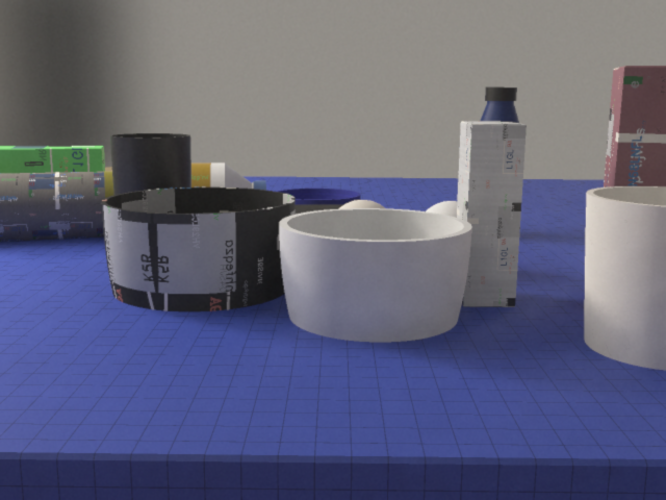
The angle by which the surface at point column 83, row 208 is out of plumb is 2 deg.
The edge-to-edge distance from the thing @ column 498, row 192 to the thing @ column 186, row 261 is 4.5 inches.
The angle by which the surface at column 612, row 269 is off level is 87 deg.
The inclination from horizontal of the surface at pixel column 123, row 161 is 89 deg.
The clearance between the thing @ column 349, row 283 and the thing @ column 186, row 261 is 0.4 inches.
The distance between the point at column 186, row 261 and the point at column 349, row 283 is 4.6 inches.
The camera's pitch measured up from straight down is 78 deg.
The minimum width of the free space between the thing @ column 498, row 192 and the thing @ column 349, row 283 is 0.2 inches.
